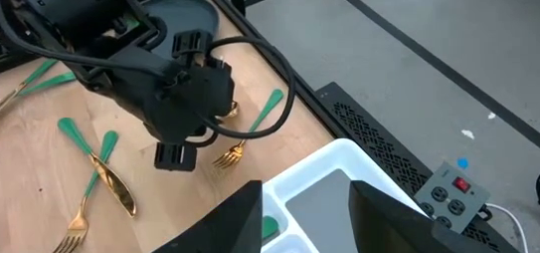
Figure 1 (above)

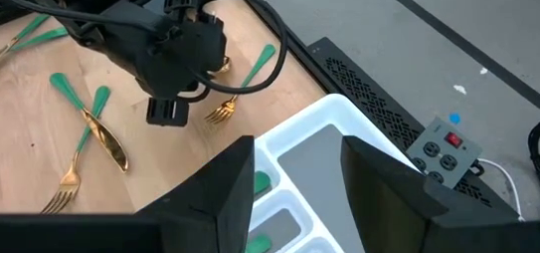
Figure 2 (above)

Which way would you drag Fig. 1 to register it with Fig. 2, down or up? up
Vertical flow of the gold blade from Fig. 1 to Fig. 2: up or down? up
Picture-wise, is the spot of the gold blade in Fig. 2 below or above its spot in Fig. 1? above
